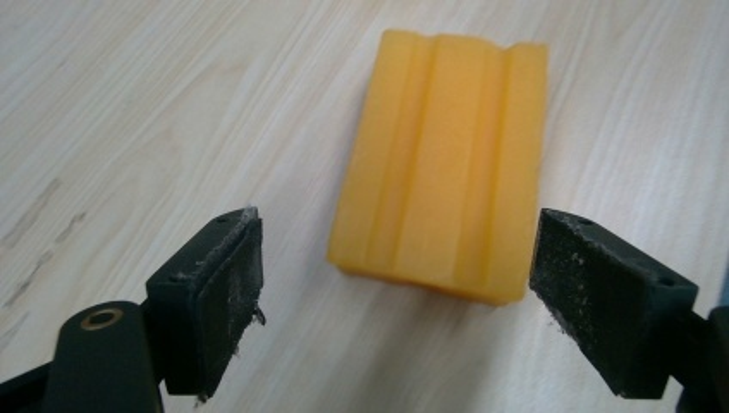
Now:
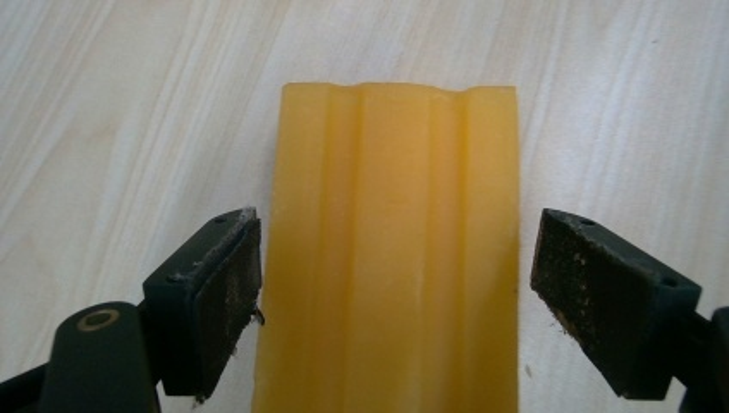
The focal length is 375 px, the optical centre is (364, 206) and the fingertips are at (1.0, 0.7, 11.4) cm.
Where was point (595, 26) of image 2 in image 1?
[613, 33]
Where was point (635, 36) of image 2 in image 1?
[643, 44]
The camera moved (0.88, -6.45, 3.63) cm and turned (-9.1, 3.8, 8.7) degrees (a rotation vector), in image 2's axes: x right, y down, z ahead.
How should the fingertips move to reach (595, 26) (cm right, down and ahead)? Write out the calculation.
Match in image 1: (613, 33)
Lens distortion: small
With the camera's turn undone = (613, 33) rotated by (9.1, -3.8, -8.7) degrees = (566, -74)
Shift in y = -74 - 26 = -100 px
Pixels from centre = -74 - 206 = -280 px
Depth = (focal length * move down - pixels from centre * move ahead) / shift = (375 * (-6.45) - (-280) * 3.63) / (-100) = (-2418.75 - (-1016.4)) / (-100) = -1402.35 / (-100) = 14.0 cm
Right of the camera = (x - centre x) * depth / focal length = (595 - 364) * 14.0 / 375 = 8.6 cm
Down from the camera = (y - centre y) * depth / focal length = (26 - 206) * 14.0 / 375 = -6.7 cm
Offset = (right, down, depth) - fingertips = (8.6, -6.7, 14.0) - (1.0, 0.7, 11.4) = (7.6, -7.4, 2.6) cm
Between the fingers? no
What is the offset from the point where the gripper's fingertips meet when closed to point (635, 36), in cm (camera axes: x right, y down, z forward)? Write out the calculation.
Match in image 1: (643, 44)
Lens distortion: small
With the camera's turn undone = (643, 44) rotated by (9.1, -3.8, -8.7) degrees = (597, -65)
Shift in y = -65 - 36 = -101 px
Pixels from centre = -65 - 206 = -271 px
Depth = (focal length * move down - pixels from centre * move ahead) / shift = (375 * (-6.45) - (-271) * 3.63) / (-101) = (-2418.75 - (-983.73)) / (-101) = -1435.02 / (-101) = 14.2 cm
Right of the camera ≈ 10.4 cm
Down from the camera ≈ -6.6 cm
Offset = (right, down, depth) - fingertips = (10.4, -6.6, 14.2) - (1.0, 0.7, 11.4) = (9.4, -7.3, 2.8) cm
Between the fingers? no
